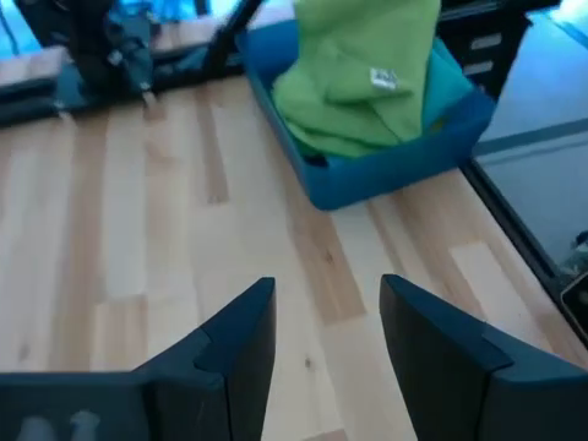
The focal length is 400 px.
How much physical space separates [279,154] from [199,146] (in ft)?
0.316

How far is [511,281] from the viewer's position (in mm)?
323

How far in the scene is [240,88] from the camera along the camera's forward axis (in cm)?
51.5

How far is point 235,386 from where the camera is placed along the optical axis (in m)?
0.062

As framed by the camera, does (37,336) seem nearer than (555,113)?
Yes

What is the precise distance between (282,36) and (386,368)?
0.386 meters

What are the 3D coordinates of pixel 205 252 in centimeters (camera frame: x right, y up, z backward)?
(-8.2, -3.0, -36.3)

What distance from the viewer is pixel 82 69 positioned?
47.9cm

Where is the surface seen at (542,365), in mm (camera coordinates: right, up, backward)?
(37, -22, -59)

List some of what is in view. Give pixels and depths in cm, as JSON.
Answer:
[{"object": "blue bin", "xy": [408, 165], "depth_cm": 36.5}, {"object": "turquoise towel", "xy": [451, 85], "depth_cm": 37.3}, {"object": "folded lime green towel", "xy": [359, 67], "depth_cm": 36.2}]

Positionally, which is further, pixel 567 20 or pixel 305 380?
pixel 567 20

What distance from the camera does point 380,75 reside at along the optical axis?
350mm

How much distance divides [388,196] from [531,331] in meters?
0.163

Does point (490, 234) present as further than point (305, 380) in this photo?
Yes

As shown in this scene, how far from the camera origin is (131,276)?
35.3 centimetres

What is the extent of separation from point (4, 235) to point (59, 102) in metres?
0.186

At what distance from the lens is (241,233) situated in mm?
374

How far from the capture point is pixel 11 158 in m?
0.468
